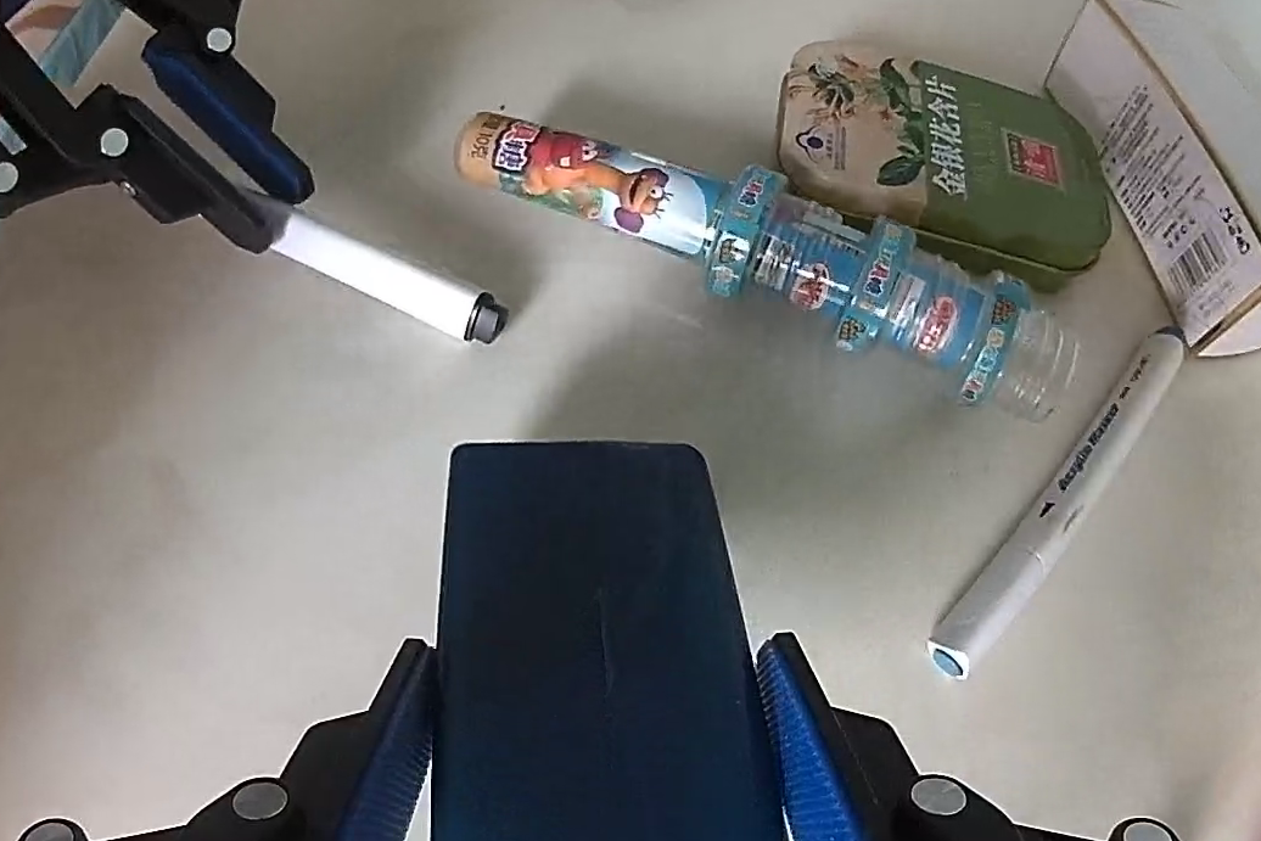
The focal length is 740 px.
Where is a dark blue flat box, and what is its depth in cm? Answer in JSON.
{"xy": [594, 629], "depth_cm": 11.3}
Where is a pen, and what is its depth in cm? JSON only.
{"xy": [393, 276], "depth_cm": 16.6}
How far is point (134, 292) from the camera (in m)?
0.188
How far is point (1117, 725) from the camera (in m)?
0.134
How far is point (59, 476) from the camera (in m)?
0.170
